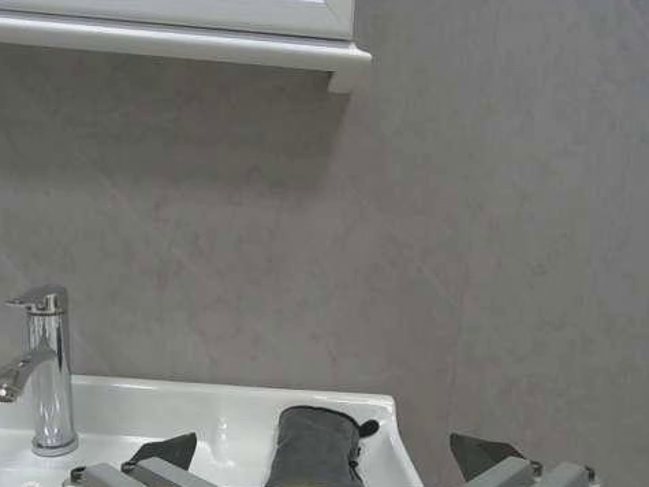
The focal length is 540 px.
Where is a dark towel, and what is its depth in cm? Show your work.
Pixel: (316, 448)
Opposite edges: (275, 444), (358, 460)
Apparent size = sqrt((358 - 275)^2 + (460 - 444)^2) = 85 px
Real size: about 9.3 cm
Depth = focal length * real size / apparent size = 540 * 9.3 / 85 = 59.1 cm
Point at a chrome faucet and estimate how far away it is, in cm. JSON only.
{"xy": [38, 372], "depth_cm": 58.2}
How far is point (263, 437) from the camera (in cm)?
65.0
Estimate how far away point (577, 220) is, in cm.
66.6
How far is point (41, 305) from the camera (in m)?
0.559
